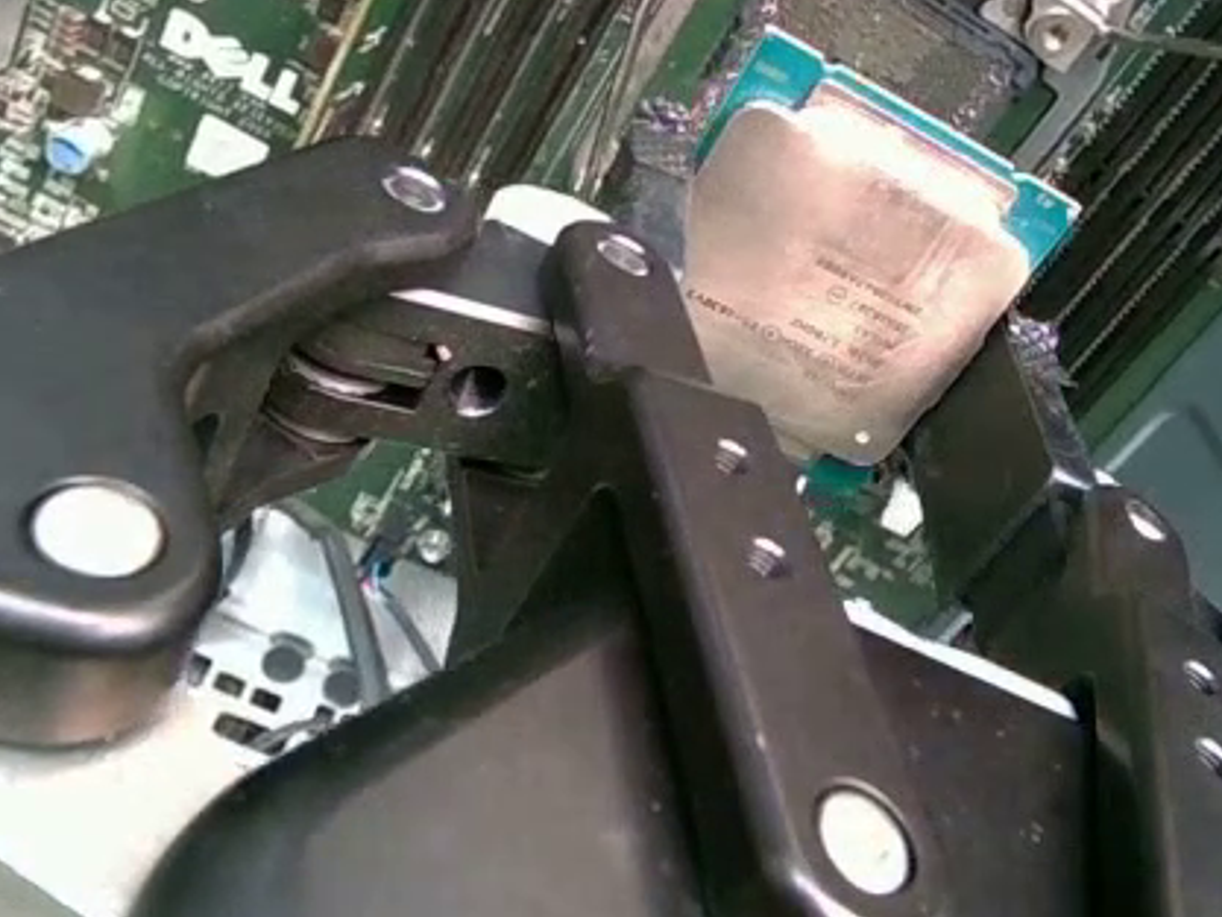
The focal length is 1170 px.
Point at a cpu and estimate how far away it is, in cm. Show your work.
Position in the image: (863, 265)
Opposite edges: (689, 164), (972, 353)
Span in the image = √((972 − 689)² + (353 − 164)²) = 340 px
Real span ≈ 4.3 cm
Distance = focal length × real span / span in the image = 1170 × 4.3 / 340 = 14.8 cm
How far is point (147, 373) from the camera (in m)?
0.070
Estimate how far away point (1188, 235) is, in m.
0.226
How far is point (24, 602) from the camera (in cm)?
5.5
